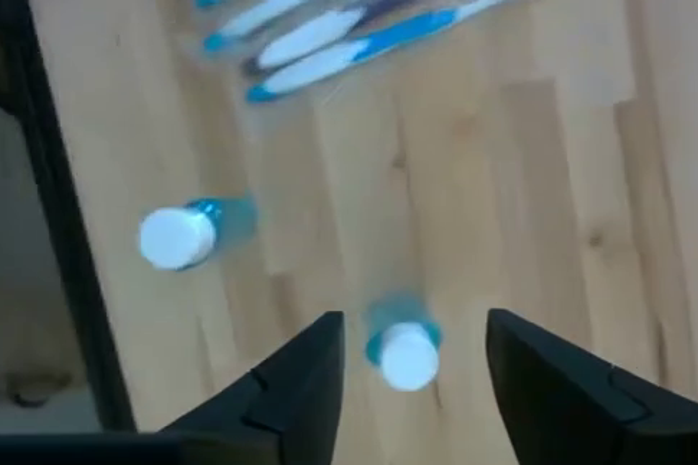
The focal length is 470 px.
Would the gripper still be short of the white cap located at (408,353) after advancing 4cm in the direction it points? Yes
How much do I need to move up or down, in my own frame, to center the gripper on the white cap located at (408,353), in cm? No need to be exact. Down: 4cm
